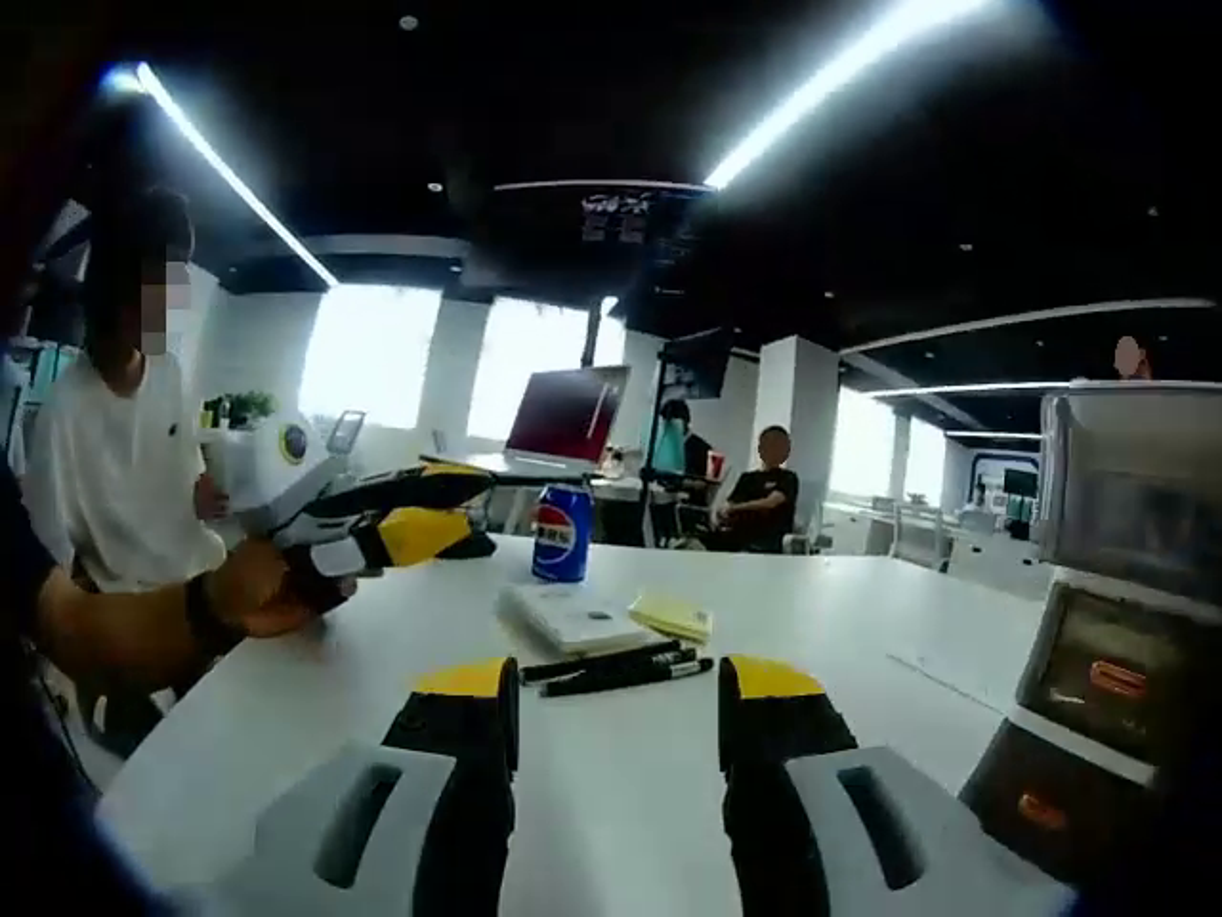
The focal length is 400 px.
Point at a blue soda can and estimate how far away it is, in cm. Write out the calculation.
Pixel: (562, 535)
Edge pixels: (537, 529), (592, 536)
Apparent size = √((592 − 537)² + (536 − 529)²) = 55 px
Real size ≈ 6.3 cm
Distance from the camera = focal length × real size / apparent size = 400 × 6.3 / 55 = 45.8 cm
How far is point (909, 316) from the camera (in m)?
2.804
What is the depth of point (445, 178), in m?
2.320
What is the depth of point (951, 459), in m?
4.517
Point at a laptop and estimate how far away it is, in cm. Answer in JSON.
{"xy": [564, 417], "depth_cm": 90.7}
